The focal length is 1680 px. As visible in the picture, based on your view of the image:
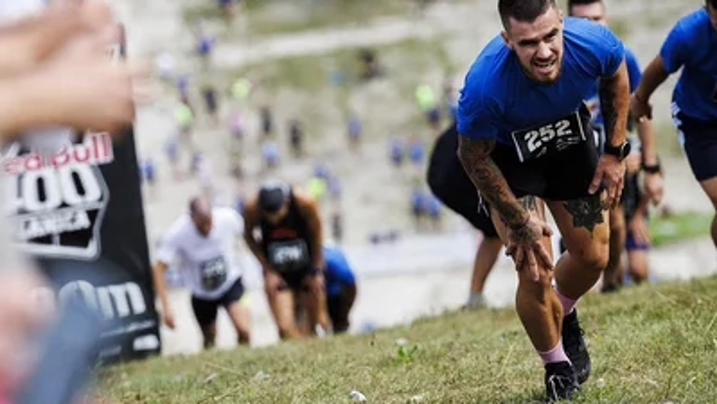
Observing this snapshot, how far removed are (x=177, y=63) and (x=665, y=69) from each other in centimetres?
3442

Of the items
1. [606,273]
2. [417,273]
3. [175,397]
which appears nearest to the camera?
[175,397]

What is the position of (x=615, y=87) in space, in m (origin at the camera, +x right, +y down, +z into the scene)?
(1.32, -0.59, 8.79)

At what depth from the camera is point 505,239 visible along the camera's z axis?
859cm

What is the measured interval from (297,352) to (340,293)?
5.15m

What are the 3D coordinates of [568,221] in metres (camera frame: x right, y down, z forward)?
(1.10, 0.10, 8.91)

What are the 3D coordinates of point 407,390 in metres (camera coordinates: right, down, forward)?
(0.27, 1.07, 9.56)

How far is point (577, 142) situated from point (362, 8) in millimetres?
39409

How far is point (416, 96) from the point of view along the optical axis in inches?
1707

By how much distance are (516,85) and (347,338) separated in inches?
229

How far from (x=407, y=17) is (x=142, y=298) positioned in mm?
30908

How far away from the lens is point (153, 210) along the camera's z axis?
39.1m

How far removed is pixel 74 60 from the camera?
2709 mm

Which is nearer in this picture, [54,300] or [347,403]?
[54,300]

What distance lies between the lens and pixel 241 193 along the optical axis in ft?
126

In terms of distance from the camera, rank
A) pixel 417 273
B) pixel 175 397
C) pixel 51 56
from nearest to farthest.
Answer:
pixel 51 56
pixel 175 397
pixel 417 273

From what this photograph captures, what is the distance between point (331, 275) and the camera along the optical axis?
18.0 metres

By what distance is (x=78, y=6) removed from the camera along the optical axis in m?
2.82

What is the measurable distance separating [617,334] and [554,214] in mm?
1791

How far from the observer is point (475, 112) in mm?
8454

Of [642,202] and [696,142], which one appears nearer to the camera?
[696,142]

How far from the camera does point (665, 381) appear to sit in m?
8.32
